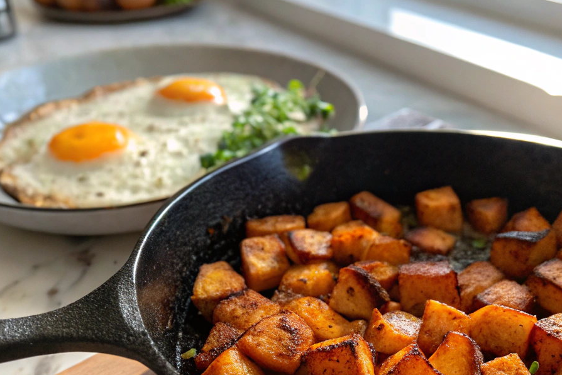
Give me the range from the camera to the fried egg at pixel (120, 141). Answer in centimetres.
Relative to the camera, the fried egg at pixel (120, 141) sits at a depth of 48.3 cm.

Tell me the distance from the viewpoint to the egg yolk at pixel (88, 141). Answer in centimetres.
The distance between the lens and the egg yolk at pixel (88, 141) is 47.7 cm.

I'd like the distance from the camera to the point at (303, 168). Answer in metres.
The distance between the lens and the point at (303, 168) is 0.404 m.

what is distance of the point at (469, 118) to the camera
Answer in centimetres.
The distance from the camera to the point at (469, 118) is 54.1 cm.

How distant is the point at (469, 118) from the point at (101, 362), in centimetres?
The direct distance between the point at (101, 362) and the point at (469, 118) works out to 28.2 cm.

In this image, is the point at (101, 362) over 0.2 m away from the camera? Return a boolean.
true

